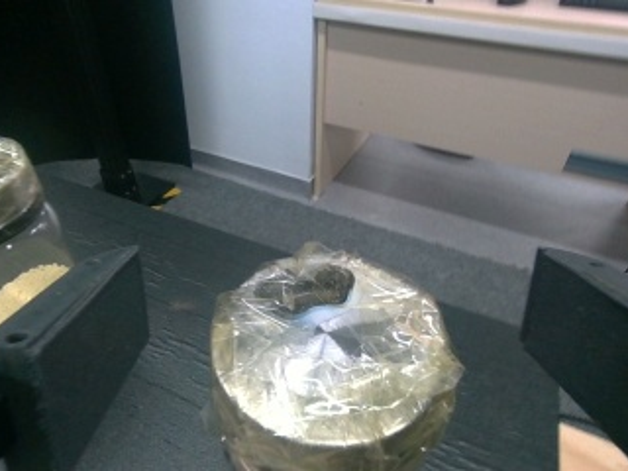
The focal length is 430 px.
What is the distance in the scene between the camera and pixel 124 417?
451mm

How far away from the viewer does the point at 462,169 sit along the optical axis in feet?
6.770

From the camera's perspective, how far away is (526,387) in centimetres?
49.3

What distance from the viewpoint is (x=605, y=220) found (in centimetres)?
176.8

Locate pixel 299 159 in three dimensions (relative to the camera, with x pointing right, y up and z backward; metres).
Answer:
(-0.064, 0.318, -1.803)

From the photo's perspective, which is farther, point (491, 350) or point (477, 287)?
point (477, 287)

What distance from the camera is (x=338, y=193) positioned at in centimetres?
189.1

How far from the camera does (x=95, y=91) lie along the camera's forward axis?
1.342 metres

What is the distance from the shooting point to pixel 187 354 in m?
0.518

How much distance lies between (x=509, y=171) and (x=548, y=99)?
0.831 m

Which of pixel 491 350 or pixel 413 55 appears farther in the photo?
pixel 413 55

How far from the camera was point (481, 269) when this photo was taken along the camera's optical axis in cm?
153.3

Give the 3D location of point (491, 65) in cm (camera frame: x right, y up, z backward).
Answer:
(52.4, 50.2, -128.4)

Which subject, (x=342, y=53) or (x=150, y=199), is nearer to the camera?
(x=342, y=53)

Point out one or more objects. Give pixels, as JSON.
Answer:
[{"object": "brown jar", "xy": [332, 373]}]

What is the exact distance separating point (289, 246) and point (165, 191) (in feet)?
2.089

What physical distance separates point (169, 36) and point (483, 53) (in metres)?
1.003

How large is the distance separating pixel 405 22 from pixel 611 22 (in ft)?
1.746
